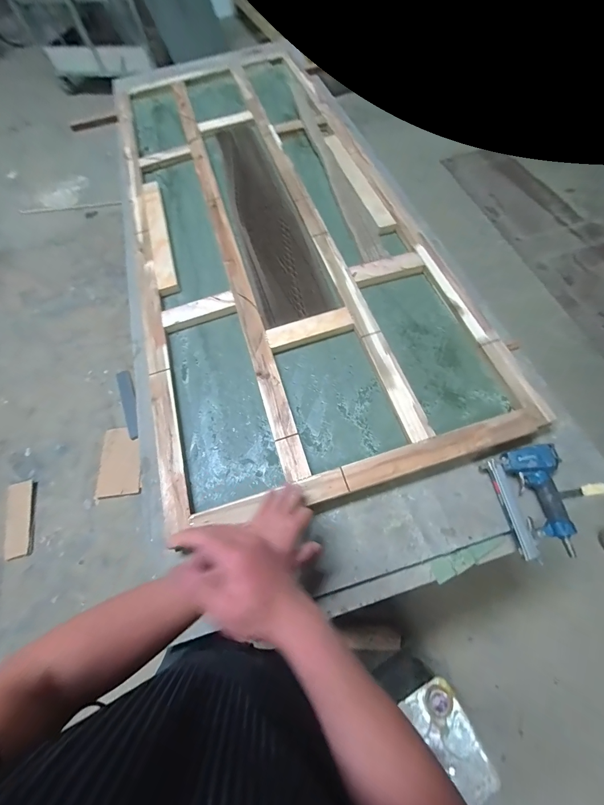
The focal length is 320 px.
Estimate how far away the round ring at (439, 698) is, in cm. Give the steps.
Endpoints: (439, 677), (439, 720)
Actual size ≈ 10.7 cm
Size in the image = 720 − 677 = 43 px
Depth = focal length × actual size / size in the image = 320 × 10.7 / 43 = 79.6 cm
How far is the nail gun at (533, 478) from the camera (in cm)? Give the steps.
Endpoints: (536, 444), (572, 557)
Actual size ≈ 22.9 cm
Size in the image = √((572 − 536)² + (557 − 444)²) = 119 px
Depth = focal length × actual size / size in the image = 320 × 22.9 / 119 = 61.6 cm
